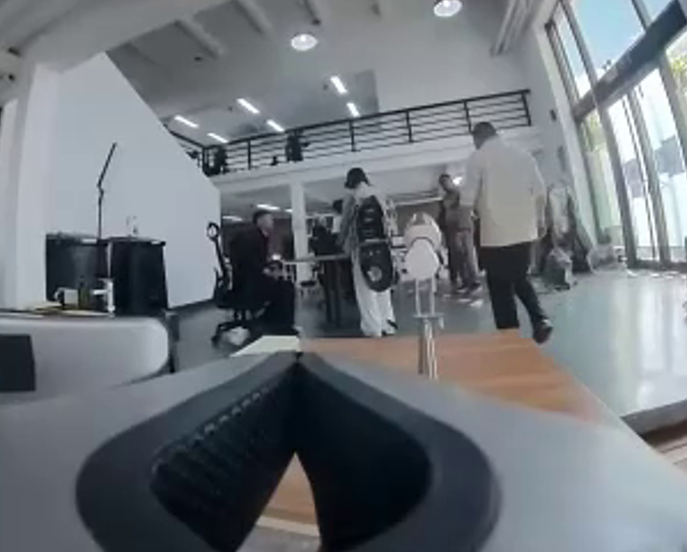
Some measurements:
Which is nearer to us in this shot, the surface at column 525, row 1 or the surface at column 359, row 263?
the surface at column 359, row 263
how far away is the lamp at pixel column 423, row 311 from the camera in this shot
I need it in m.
0.71 meters
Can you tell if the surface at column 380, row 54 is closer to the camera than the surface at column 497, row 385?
no
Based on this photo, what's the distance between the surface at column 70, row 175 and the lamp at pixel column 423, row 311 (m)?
3.58 meters
